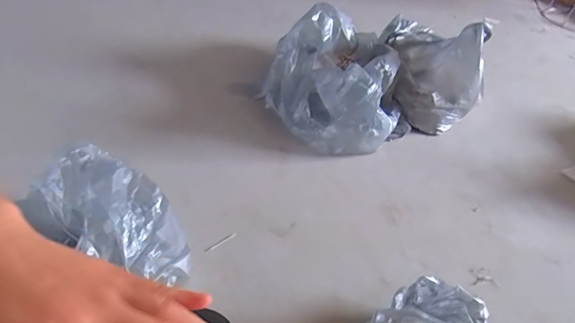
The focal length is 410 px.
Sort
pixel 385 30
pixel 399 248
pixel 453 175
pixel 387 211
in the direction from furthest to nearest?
pixel 385 30, pixel 453 175, pixel 387 211, pixel 399 248

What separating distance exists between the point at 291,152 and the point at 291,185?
165 mm

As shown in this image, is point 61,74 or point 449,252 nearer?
point 449,252

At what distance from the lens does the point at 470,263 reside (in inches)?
38.27

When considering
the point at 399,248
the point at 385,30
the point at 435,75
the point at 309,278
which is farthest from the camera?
the point at 385,30

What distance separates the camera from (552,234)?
1.07 metres

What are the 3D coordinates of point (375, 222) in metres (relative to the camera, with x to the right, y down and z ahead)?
(0.236, 0.166, 1.091)

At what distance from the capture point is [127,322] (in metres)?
0.23

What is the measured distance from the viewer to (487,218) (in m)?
1.12

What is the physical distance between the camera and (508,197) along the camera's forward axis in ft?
3.88

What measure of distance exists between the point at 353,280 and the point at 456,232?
330 millimetres

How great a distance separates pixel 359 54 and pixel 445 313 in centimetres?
117.9

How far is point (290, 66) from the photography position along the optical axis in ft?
4.64

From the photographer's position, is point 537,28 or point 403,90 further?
point 537,28

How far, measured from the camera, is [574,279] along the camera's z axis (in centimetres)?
96.3

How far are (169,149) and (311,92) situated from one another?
0.49 metres

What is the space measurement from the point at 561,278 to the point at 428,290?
0.47 meters

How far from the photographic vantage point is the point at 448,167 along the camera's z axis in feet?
4.31

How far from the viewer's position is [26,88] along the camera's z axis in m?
1.46

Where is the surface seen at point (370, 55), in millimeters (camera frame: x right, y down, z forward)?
(314, -399, 1553)

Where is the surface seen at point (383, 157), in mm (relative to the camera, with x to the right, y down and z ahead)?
(309, -13, 1305)

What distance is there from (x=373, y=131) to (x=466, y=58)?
1.454ft

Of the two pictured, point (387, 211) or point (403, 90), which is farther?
point (403, 90)
